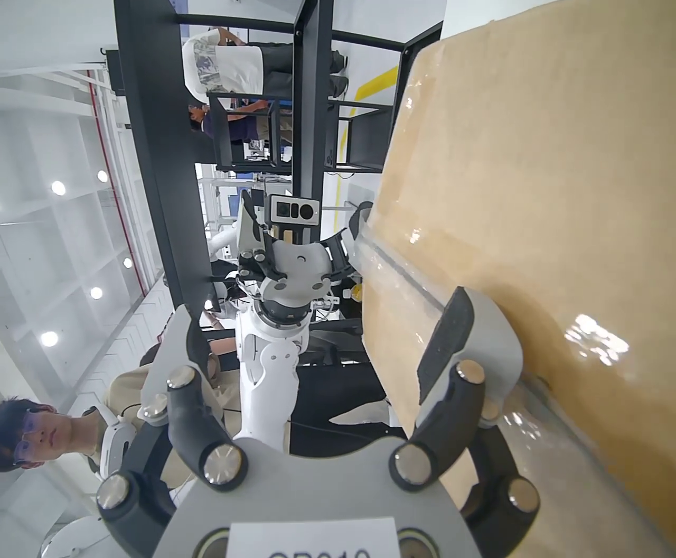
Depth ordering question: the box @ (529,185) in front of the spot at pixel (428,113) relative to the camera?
Yes.

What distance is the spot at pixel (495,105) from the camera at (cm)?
9 cm.

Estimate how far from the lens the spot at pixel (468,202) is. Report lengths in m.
0.10 m.

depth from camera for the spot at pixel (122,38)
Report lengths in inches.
15 in.

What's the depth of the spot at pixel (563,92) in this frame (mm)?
66 mm.

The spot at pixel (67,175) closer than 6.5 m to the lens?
Yes.

